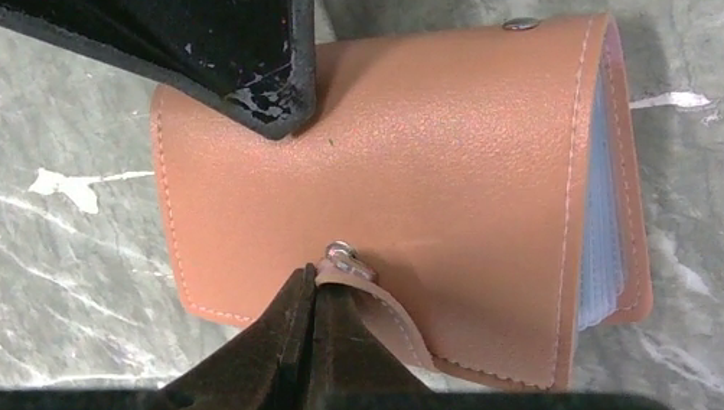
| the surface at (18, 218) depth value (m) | 0.234 |
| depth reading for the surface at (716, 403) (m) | 0.150 |
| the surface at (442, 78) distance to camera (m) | 0.125 |
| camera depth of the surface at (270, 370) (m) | 0.086 |
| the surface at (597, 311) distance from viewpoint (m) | 0.138 |
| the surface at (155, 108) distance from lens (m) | 0.157 |
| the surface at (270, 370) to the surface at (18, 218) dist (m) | 0.190 |
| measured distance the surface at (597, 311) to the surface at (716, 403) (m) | 0.042 |
